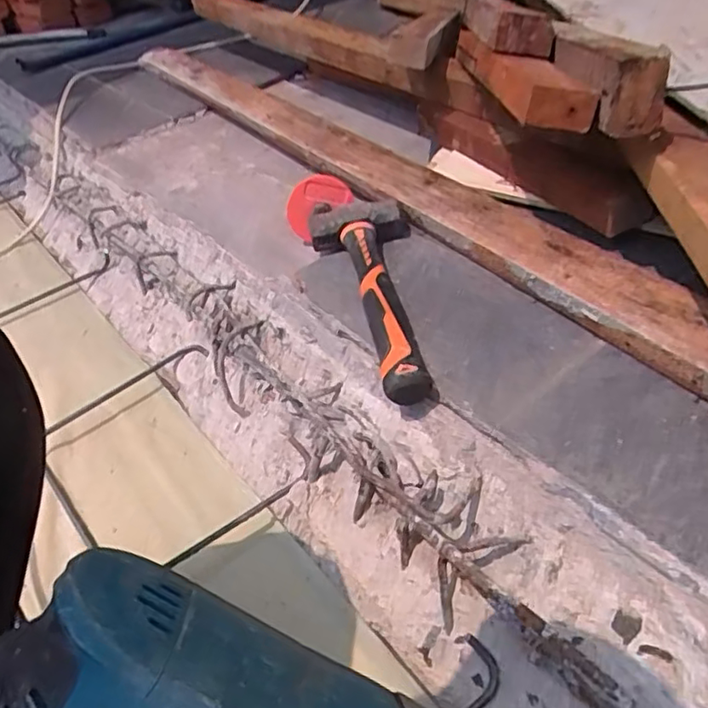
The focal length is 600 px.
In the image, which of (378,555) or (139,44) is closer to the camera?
(378,555)

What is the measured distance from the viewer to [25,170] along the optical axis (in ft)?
3.796

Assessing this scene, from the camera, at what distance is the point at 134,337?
81.6 cm

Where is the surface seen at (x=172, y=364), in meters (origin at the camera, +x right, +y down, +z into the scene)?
(-0.230, 0.013, 0.764)

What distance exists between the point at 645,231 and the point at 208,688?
551mm

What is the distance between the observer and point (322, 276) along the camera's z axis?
0.665 meters

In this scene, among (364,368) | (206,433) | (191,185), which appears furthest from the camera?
(191,185)

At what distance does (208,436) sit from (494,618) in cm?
37.0

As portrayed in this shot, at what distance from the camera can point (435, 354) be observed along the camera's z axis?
0.533m

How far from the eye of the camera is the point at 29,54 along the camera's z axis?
1.376 metres

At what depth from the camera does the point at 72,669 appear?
178mm

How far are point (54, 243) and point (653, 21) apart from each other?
0.937 m

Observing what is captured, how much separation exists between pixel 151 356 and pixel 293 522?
1.116 ft

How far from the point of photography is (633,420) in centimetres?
44.2

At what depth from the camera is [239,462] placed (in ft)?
2.093

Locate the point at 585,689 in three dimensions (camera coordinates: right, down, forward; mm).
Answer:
(143, 207, 372)

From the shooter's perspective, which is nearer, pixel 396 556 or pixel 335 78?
pixel 396 556

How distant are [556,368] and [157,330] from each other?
0.527m

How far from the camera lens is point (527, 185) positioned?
25.97 inches

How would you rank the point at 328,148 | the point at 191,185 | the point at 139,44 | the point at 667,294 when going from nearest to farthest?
the point at 667,294 → the point at 328,148 → the point at 191,185 → the point at 139,44

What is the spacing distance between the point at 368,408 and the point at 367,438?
0.118ft

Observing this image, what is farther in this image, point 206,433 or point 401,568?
point 206,433

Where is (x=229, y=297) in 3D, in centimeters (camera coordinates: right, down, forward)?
(-15.0, -6.8, 72.3)
